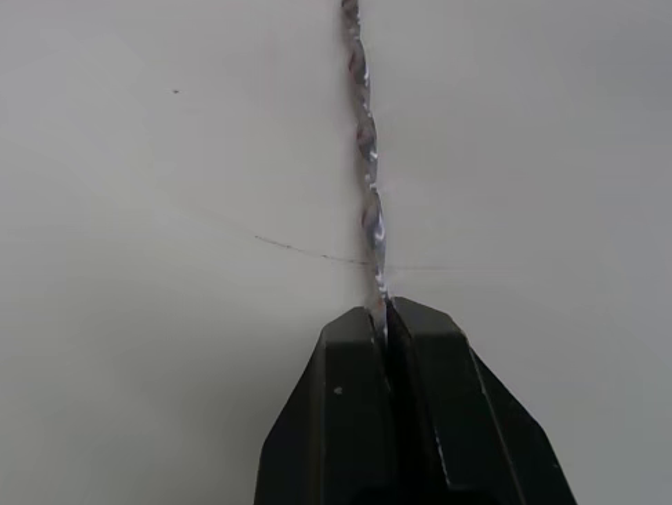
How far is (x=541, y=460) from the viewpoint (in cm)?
6.1

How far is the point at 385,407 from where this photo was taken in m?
0.064

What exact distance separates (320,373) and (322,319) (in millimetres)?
34

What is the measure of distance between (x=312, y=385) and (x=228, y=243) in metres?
0.050

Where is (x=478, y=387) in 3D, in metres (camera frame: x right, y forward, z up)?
(0.018, 0.067, -0.017)

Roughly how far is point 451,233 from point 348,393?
0.053 m

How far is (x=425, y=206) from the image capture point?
4.38 inches

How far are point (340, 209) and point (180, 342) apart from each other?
42 mm

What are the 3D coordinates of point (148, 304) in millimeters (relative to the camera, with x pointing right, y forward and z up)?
(-38, 108, -10)

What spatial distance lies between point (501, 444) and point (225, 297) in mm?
63

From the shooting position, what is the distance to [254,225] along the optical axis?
4.48 inches

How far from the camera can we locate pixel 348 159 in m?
0.118

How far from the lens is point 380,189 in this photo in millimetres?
114

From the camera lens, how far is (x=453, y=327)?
78 millimetres

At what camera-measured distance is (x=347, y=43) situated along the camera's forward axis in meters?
0.132

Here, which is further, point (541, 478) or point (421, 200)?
point (421, 200)

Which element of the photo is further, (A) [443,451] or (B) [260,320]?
(B) [260,320]

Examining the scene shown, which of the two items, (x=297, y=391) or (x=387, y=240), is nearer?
(x=297, y=391)

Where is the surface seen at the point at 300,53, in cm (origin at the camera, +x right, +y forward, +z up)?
(-0.9, 13.3, 4.8)

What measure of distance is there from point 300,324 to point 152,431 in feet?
0.106

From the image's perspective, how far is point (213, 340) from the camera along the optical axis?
0.103 metres
